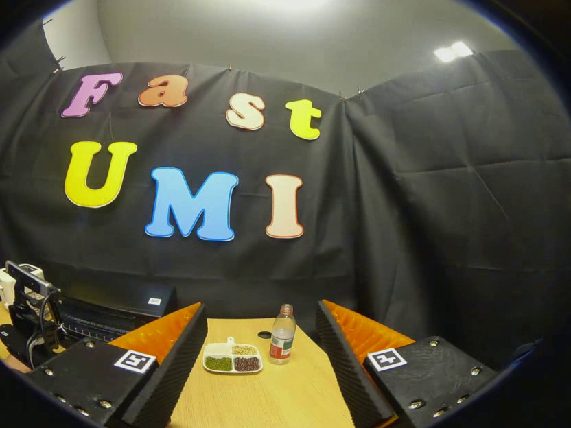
Query: In this picture, how far from the camera is the spot at (405, 271)? In cm, please. Round it.
Result: approximately 72cm
Query: Quick one: depth of the spot at (317, 152)? In cm, please. Round it.
Result: approximately 97cm
Query: I'd like the distance from the camera to the spot at (243, 127). In cm, please. Round it.
Result: approximately 85cm
